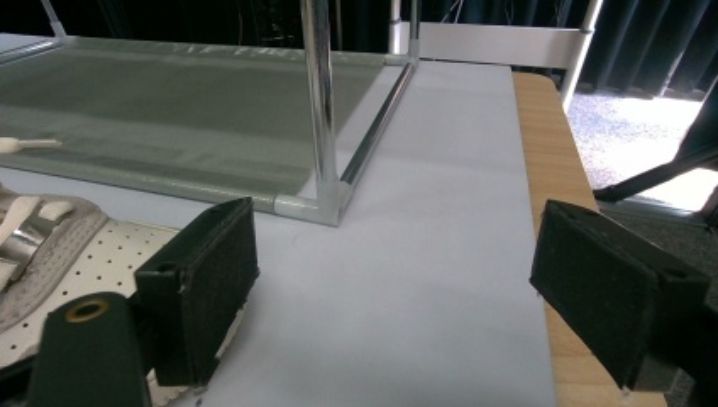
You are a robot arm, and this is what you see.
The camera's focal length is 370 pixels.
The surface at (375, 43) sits one hundred seventy-two centimetres from the camera.
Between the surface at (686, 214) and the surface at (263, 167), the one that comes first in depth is the surface at (263, 167).
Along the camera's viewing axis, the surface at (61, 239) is twelve centimetres out.
